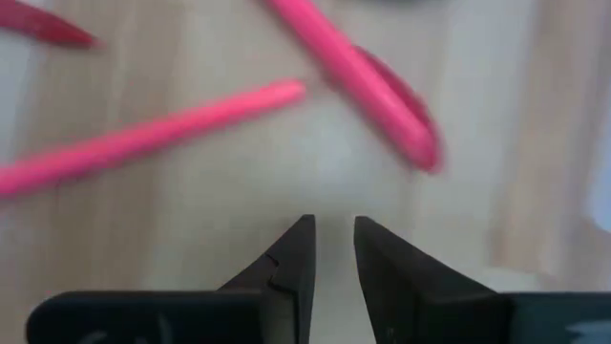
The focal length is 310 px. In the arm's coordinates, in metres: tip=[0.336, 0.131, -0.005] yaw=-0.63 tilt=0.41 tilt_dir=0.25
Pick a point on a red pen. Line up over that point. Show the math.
Red pen: pixel (24, 18)
Going straight down, the gripper lands at: (328, 221)
Offset right in the picture ≈ -0.091 m
Offset up in the picture ≈ 0.062 m
Picture right, in the arm's axes = (cos(yaw), sin(yaw)) = (cos(-0.63), sin(-0.63)) = (0.808, -0.589)
Picture up, in the arm's axes = (-sin(yaw), cos(yaw)) = (0.589, 0.808)
Move = offset right × picture right + offset up × picture up = -0.091 × (0.808, -0.589) + 0.062 × (0.589, 0.808) = (-0.037, 0.104) m
Goal = tip + move = (0.336, 0.131) + (-0.037, 0.104) = (0.299, 0.235) m
Length of the move = √((-0.037)² + 0.104²) = 0.110 m
Lined up already (within 0.02 m)? 0.110 ≥ 0.02, so no
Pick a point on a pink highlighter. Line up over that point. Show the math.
Pink highlighter: pixel (393, 106)
Going straight down, the gripper lands at: (328, 221)
Offset right in the picture ≈ 0.022 m
Offset up in the picture ≈ 0.043 m
Picture right, in the arm's axes = (cos(yaw), sin(yaw)) = (cos(-0.63), sin(-0.63)) = (0.808, -0.589)
Picture up, in the arm's axes = (-sin(yaw), cos(yaw)) = (0.589, 0.808)
Move = offset right × picture right + offset up × picture up = 0.022 × (0.808, -0.589) + 0.043 × (0.589, 0.808) = (0.043, 0.022) m
Goal = tip + move = (0.336, 0.131) + (0.043, 0.022) = (0.379, 0.153) m
Length of the move = √(0.043² + 0.022²) = 0.048 m
Lined up already (within 0.02 m)? 0.048 ≥ 0.02, so no
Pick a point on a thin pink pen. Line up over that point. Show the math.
Thin pink pen: pixel (96, 154)
Going straight down, the gripper lands at: (328, 221)
Offset right in the picture ≈ -0.074 m
Offset up in the picture ≈ 0.025 m
Picture right, in the arm's axes = (cos(yaw), sin(yaw)) = (cos(-0.63), sin(-0.63)) = (0.808, -0.589)
Picture up, in the arm's axes = (-sin(yaw), cos(yaw)) = (0.589, 0.808)
Move = offset right × picture right + offset up × picture up = -0.074 × (0.808, -0.589) + 0.025 × (0.589, 0.808) = (-0.045, 0.064) m
Goal = tip + move = (0.336, 0.131) + (-0.045, 0.064) = (0.291, 0.195) m
Length of the move = √((-0.045)² + 0.064²) = 0.078 m
Lined up already (within 0.02 m)? 0.078 ≥ 0.02, so no
